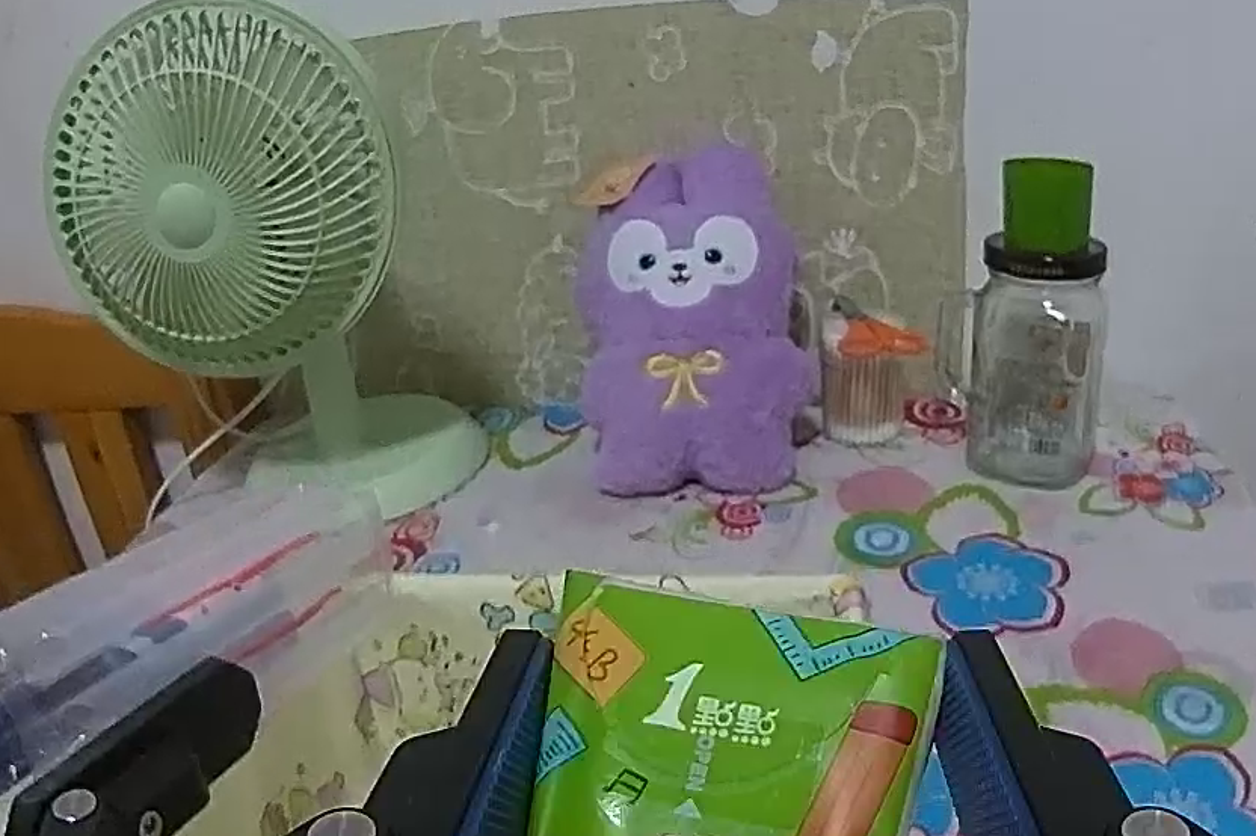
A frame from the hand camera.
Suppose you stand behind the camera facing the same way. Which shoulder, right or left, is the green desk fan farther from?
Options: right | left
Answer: right
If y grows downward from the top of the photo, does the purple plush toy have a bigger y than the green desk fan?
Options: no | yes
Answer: yes
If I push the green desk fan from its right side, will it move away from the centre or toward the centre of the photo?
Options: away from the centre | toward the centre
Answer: away from the centre
